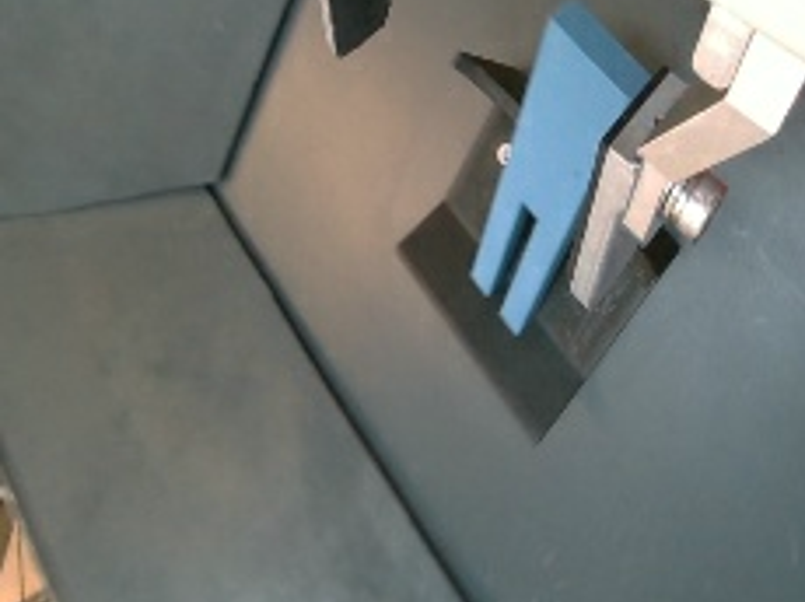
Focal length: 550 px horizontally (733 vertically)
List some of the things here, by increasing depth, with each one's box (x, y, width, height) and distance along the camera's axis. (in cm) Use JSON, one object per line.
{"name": "blue plastic part", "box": [472, 0, 176, 332], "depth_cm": 20.5}
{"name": "black plastic holder", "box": [399, 52, 280, 389], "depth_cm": 31.3}

